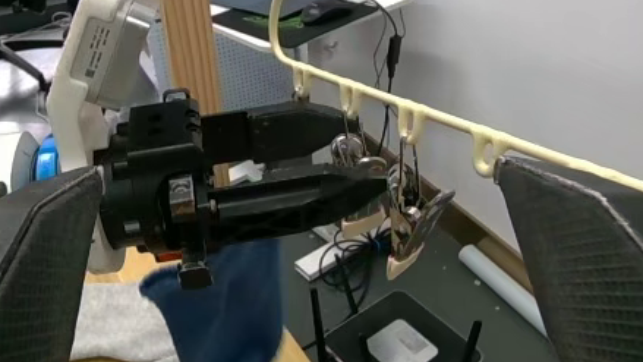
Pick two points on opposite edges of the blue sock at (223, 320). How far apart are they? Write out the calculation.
Real size: about 6.5 cm
Endpoints: (171, 339), (284, 300)
Size in pixels = sqrt((284 - 171)^2 + (339 - 300)^2) = 120 px
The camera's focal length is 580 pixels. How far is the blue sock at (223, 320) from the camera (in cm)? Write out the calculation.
Depth = focal length * real size / size in pixels = 580 * 6.5 / 120 = 31.4 cm
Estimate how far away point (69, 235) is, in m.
0.089
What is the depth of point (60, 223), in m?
0.085
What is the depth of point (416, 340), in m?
1.097
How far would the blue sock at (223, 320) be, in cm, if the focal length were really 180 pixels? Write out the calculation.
Depth = focal length * real size / size in pixels = 180 * 6.5 / 120 = 9.8 cm
